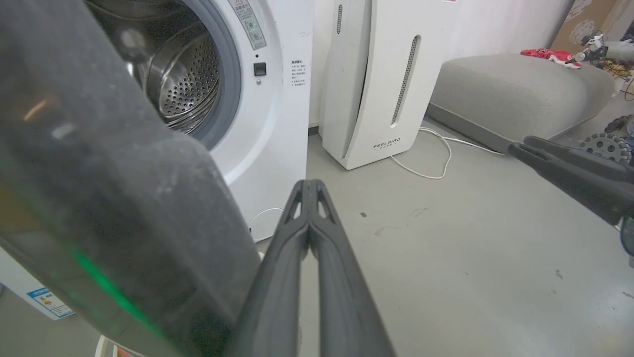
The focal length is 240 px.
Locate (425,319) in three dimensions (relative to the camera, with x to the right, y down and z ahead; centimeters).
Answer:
(26.4, 34.9, 55.8)

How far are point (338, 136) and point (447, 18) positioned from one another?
528 mm

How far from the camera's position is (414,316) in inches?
22.21

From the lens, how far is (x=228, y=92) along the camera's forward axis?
427 mm

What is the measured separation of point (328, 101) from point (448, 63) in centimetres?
74.6

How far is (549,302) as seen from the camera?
591mm

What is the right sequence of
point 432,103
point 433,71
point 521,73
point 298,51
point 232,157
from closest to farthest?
point 298,51 < point 232,157 < point 433,71 < point 521,73 < point 432,103

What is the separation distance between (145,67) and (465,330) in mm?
1048

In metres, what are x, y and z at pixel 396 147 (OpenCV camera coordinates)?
(0.362, -0.106, 1.051)

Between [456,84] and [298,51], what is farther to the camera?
[456,84]

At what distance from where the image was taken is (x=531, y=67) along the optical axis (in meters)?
1.14

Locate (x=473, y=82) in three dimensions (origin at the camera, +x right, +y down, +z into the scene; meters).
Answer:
(0.756, -0.421, 1.110)

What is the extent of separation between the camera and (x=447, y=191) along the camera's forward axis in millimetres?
925

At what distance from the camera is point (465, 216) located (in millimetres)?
825

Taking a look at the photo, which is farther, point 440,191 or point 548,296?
point 440,191

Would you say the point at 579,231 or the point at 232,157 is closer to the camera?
the point at 232,157

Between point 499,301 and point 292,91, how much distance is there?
28.46 inches

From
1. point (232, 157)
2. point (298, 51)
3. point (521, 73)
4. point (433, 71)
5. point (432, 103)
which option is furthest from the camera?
point (432, 103)

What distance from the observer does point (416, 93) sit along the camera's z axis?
34.91 inches

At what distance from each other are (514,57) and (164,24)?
1671 millimetres

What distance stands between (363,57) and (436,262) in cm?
64.4

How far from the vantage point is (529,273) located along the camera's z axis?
0.66m

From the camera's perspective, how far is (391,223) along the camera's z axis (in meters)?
0.79
